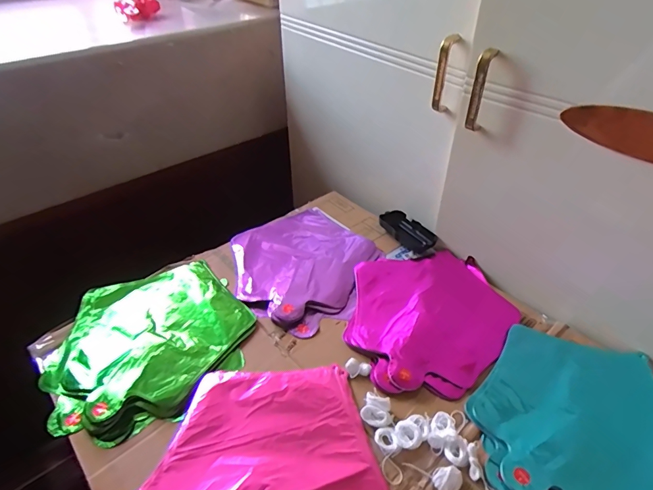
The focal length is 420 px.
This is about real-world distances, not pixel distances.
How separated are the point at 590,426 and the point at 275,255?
0.48 m

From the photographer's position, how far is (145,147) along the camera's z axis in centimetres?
102.2

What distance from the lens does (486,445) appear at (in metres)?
0.46

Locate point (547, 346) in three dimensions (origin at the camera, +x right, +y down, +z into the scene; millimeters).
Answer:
(298, 137, 561)

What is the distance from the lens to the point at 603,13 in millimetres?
548

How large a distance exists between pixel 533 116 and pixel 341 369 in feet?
1.30

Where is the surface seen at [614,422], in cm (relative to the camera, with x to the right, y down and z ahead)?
(32.8, 20.2, 47.4)

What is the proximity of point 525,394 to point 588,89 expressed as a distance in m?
0.43

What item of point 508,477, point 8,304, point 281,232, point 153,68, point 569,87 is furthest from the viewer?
point 8,304

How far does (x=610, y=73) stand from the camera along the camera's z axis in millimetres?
584

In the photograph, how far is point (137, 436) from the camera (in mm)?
480

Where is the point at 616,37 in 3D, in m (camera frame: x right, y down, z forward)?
(0.393, -0.281, 0.563)

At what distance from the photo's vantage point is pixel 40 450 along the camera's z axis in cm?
128.2

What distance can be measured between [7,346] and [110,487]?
905 mm

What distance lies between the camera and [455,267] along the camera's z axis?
683 mm

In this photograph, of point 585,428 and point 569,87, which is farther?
point 569,87

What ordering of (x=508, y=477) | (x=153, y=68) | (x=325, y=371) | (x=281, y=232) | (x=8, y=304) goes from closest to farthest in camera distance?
(x=508, y=477), (x=325, y=371), (x=281, y=232), (x=153, y=68), (x=8, y=304)

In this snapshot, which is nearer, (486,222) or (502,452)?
(502,452)

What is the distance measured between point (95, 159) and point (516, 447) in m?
1.00

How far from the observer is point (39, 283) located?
1.02 meters

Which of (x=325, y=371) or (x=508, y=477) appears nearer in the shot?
(x=508, y=477)

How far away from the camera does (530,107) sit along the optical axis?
1.671ft

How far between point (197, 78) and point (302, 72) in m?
0.25
